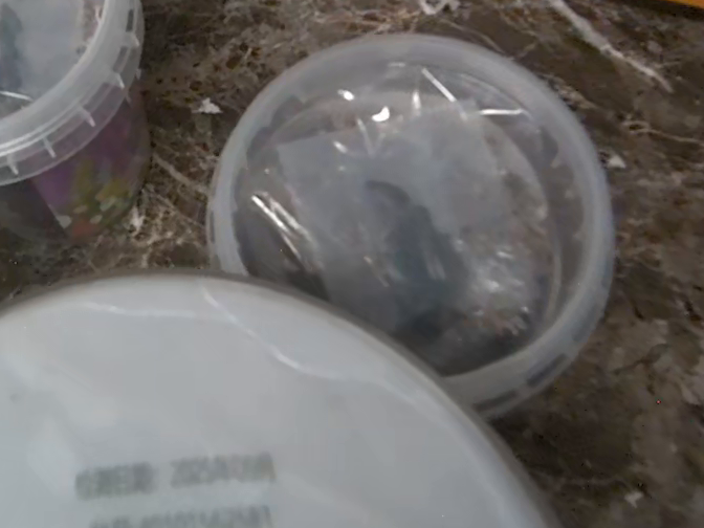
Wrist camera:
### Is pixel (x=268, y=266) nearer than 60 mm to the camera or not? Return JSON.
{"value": false}

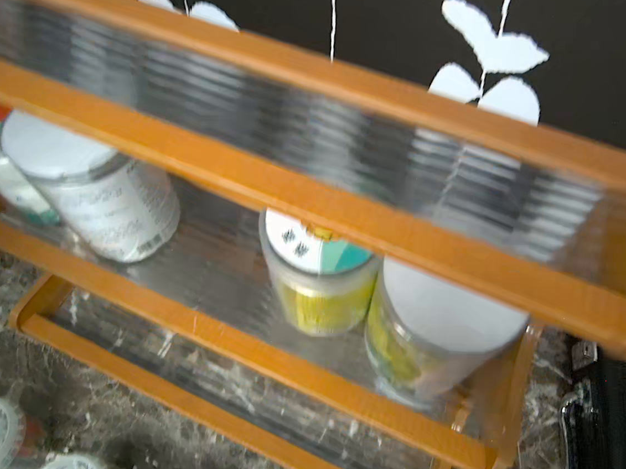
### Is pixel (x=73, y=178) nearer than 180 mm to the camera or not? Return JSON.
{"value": false}

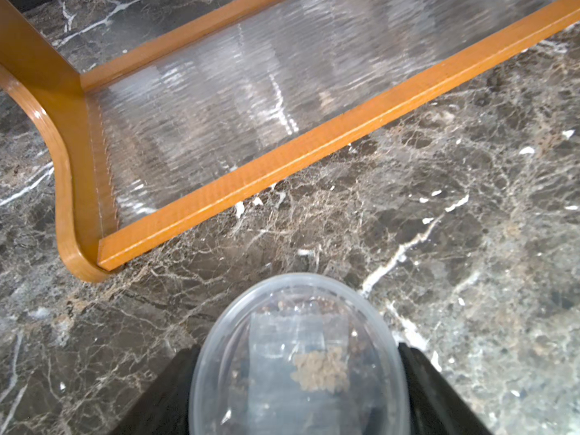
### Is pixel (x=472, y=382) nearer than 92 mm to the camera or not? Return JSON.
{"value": false}

